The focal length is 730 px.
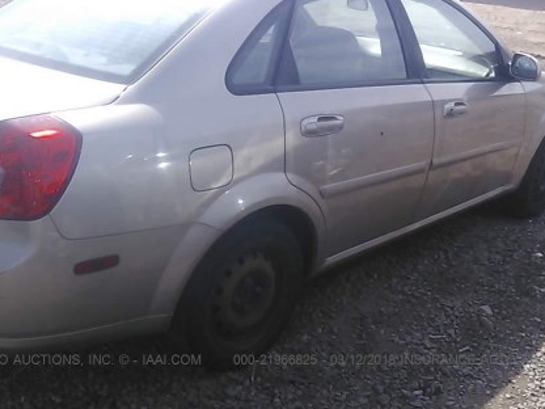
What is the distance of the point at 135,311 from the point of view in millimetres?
2672

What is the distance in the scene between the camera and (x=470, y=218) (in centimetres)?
496

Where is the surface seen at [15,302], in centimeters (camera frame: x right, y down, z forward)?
(-85, 32, 237)

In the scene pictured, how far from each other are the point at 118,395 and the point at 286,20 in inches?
67.8

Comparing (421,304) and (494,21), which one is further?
(494,21)

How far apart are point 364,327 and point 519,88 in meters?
1.85

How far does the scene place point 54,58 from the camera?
2.95 m

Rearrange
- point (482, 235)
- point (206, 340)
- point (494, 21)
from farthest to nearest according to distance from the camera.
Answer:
point (494, 21) → point (482, 235) → point (206, 340)

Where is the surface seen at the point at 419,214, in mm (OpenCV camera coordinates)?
(785, 53, 3967)

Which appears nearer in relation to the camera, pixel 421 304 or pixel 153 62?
pixel 153 62

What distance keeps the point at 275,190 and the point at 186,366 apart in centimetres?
86

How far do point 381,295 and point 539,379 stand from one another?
2.87 feet

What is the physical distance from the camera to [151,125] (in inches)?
101

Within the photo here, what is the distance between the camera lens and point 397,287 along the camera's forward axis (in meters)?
3.96

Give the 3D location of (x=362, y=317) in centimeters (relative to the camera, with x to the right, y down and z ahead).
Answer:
(44, 56, 365)

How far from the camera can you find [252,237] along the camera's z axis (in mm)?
2964

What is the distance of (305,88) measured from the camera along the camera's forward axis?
3145 millimetres

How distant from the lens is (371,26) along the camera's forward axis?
3.66m

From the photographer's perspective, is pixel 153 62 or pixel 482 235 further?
pixel 482 235

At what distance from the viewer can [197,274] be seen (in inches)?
111

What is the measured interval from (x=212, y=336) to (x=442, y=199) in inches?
67.0

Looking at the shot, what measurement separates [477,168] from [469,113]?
39 cm

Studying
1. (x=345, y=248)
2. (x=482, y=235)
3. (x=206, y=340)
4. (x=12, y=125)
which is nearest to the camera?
(x=12, y=125)
